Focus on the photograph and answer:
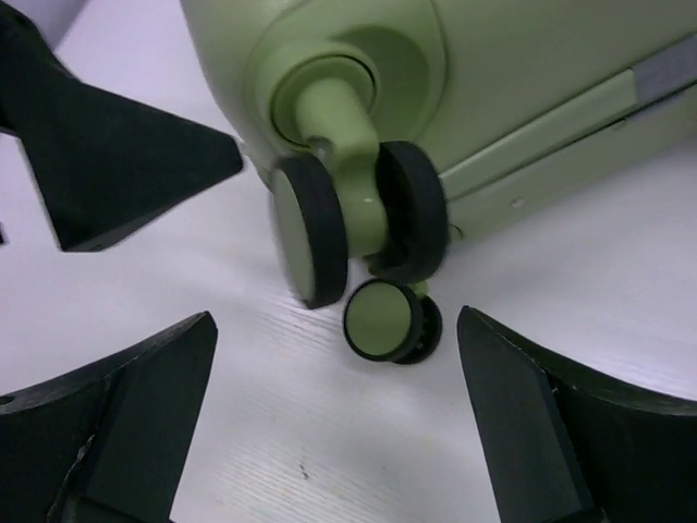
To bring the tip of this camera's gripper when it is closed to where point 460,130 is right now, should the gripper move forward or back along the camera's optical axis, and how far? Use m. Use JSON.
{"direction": "forward", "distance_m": 0.054}

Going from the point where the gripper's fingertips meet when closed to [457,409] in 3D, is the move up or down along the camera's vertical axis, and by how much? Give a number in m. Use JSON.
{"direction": "down", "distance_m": 0.078}

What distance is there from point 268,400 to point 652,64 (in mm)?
311

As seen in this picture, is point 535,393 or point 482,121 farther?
point 482,121

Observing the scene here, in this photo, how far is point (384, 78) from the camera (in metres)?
0.165

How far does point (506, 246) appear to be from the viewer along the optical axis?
0.323 metres

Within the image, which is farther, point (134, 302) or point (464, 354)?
point (134, 302)

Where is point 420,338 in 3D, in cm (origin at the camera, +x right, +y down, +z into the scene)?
(4.9, 5.2, 30.7)

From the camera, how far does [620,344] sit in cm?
27.5

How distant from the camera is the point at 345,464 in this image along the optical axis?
293 millimetres

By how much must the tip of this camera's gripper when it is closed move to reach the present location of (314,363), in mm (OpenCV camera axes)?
(-24, 56, 180)

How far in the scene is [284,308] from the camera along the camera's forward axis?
0.356 metres

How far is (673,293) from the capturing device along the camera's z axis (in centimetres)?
27.6

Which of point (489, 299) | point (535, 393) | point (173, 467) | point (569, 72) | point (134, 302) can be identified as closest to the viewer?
point (535, 393)

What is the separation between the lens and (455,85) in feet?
0.596

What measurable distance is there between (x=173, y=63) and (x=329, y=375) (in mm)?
438

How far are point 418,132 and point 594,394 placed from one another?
0.479 ft

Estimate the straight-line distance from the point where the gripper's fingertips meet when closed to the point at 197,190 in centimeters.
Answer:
6.7

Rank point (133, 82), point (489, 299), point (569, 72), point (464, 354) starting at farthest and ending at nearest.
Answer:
point (133, 82) → point (489, 299) → point (569, 72) → point (464, 354)

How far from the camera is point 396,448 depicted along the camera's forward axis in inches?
11.34

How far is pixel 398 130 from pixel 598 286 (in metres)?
0.196

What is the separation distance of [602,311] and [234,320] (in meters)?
0.279

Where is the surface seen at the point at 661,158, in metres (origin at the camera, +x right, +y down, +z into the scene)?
(0.229, -0.079, 0.315)

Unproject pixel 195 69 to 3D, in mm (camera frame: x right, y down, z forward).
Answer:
(-187, -233, 507)

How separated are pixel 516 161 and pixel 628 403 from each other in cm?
18.3

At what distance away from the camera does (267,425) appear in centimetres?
31.9

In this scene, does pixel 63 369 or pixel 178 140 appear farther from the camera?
pixel 63 369
